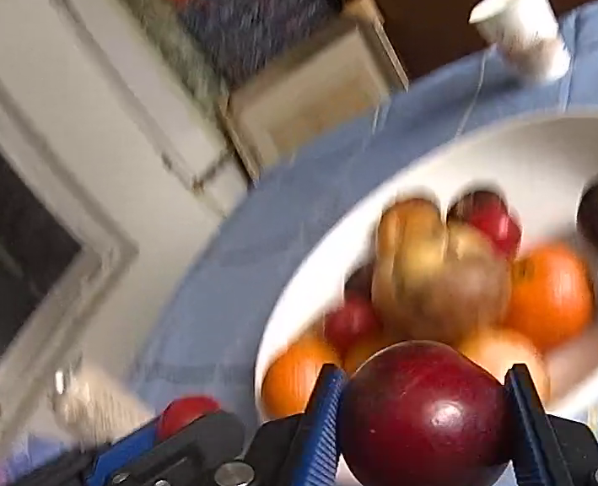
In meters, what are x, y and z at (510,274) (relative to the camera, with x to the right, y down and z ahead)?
(0.078, 0.012, 0.182)

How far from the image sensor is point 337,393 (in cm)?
11.4

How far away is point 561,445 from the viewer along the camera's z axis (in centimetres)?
7.8

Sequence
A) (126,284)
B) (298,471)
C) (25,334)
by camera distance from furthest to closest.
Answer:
(126,284) > (25,334) > (298,471)

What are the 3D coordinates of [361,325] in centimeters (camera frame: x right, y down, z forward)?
(2.9, 3.9, 24.6)

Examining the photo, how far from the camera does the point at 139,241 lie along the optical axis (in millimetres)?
1532

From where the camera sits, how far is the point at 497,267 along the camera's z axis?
0.581 feet

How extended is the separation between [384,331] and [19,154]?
148.3 centimetres

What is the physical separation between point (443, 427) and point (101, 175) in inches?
61.00

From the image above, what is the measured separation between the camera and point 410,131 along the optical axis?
54.8 cm

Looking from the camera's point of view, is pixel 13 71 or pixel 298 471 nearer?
pixel 298 471

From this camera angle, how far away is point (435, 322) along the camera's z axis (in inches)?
6.93

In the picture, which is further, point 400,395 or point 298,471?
point 400,395

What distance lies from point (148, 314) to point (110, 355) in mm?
175

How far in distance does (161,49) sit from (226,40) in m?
0.230

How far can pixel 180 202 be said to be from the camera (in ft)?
5.405

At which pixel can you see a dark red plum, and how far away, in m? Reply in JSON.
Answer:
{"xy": [428, 424], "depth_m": 0.100}

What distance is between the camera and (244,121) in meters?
1.685
